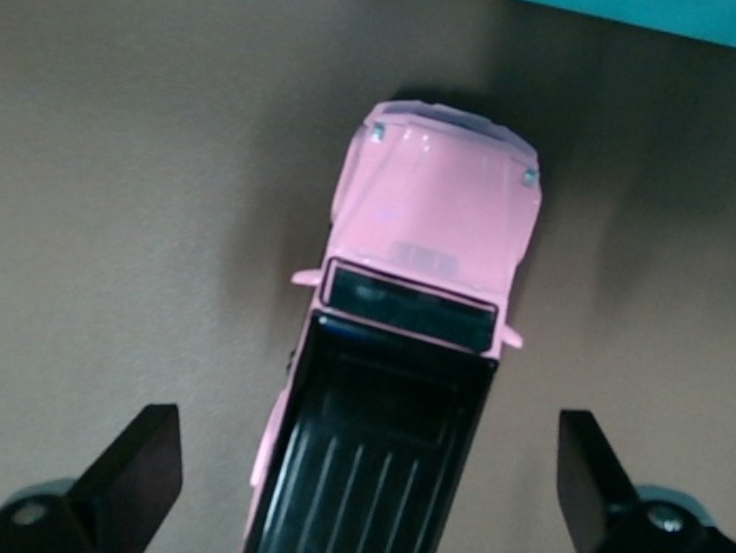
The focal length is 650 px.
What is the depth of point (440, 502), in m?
0.143
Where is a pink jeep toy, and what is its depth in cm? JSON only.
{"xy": [367, 442], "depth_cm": 14.1}
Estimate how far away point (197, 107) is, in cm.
18.4
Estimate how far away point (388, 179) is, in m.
0.156
